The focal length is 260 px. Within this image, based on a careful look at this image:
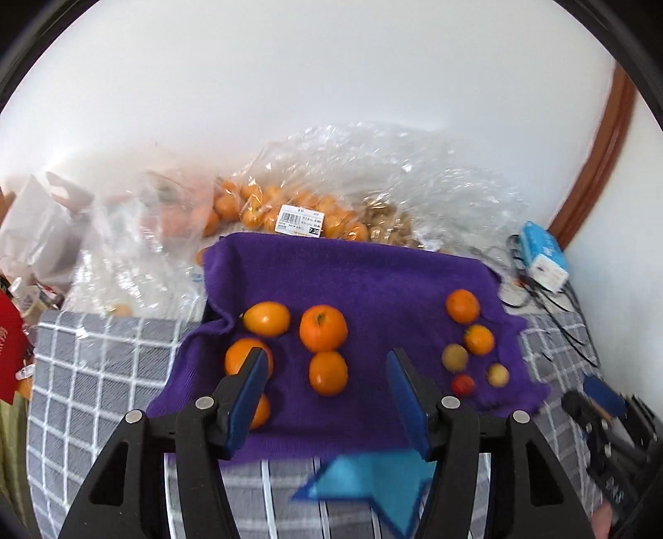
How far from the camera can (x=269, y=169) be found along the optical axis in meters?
0.298

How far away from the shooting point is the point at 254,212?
12.10 inches

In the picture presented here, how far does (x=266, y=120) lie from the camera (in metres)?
0.298

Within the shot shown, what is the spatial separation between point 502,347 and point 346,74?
401mm

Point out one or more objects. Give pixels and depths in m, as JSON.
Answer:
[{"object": "purple towel", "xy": [365, 274], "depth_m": 0.293}, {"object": "small red fruit", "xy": [463, 384], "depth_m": 0.208}, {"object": "smaller orange", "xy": [328, 372], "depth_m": 0.191}]

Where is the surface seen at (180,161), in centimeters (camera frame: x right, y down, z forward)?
(-23.1, -20.0, 31.8)

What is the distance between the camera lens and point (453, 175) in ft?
1.050

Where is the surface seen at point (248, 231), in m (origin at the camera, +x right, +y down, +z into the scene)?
(-0.104, -0.076, 0.323)

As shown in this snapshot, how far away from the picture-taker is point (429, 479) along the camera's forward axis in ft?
0.544

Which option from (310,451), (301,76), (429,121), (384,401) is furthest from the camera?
(429,121)

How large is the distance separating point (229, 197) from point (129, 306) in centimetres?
19.0

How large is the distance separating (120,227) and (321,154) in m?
0.263

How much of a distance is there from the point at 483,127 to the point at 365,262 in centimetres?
32.5

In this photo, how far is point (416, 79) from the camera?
0.256 m

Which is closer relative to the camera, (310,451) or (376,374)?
(310,451)

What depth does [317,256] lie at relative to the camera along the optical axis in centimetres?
27.9

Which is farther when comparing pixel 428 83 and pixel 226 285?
pixel 428 83

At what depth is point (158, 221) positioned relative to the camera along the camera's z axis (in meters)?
0.228
